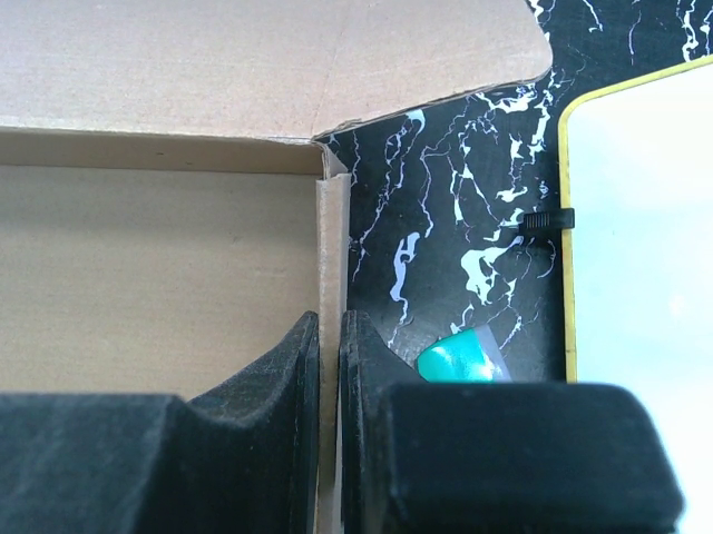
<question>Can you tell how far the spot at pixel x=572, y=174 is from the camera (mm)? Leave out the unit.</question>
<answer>287</answer>
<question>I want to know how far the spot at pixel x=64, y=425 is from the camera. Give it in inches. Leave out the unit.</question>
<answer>1.2</answer>
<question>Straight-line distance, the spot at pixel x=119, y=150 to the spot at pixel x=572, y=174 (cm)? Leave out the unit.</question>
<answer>26.3</answer>
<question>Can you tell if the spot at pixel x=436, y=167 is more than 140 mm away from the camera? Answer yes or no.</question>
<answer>yes</answer>
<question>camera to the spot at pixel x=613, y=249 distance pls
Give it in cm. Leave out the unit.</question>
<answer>26.0</answer>
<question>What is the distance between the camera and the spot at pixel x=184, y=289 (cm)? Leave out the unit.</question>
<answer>17.1</answer>
